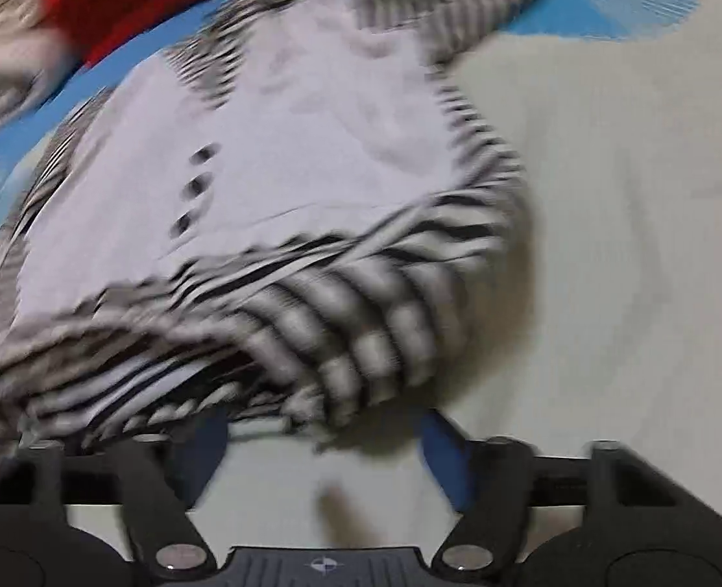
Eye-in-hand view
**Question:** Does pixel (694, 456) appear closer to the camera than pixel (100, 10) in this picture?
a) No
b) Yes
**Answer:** b)

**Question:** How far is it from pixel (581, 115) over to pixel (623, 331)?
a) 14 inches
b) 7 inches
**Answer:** b)

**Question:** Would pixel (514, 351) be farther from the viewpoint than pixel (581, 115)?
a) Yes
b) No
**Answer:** b)

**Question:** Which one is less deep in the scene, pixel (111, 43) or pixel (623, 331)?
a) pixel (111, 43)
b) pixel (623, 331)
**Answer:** b)

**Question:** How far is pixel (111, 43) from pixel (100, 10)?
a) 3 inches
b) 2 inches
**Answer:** a)

